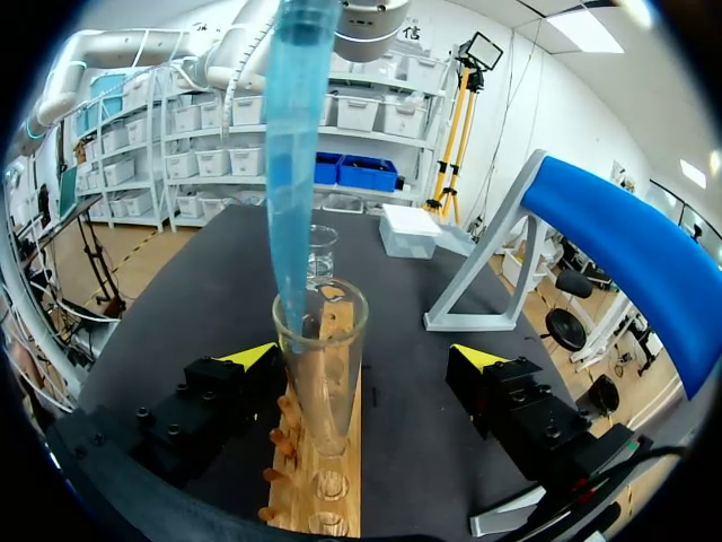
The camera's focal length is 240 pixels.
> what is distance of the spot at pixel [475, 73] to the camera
118 cm
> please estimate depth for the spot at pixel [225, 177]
161 cm
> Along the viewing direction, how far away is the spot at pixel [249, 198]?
183 cm
